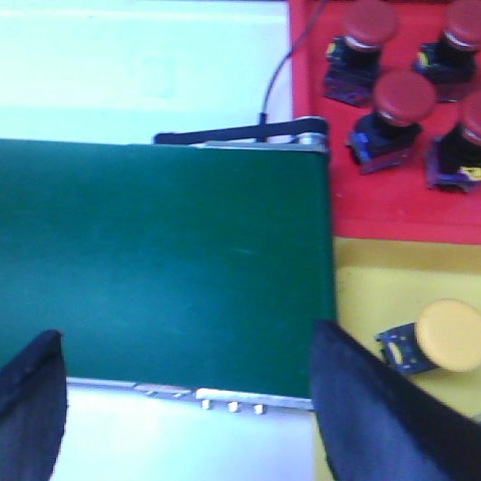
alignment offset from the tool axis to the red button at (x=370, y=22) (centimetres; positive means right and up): [12, 8]
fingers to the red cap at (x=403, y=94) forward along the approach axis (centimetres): 23
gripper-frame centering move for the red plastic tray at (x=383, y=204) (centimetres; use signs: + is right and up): [14, -4]
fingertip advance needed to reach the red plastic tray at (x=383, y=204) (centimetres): 26
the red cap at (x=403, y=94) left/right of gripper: right
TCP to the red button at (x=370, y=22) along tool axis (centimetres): 27
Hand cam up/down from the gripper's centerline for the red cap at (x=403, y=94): up
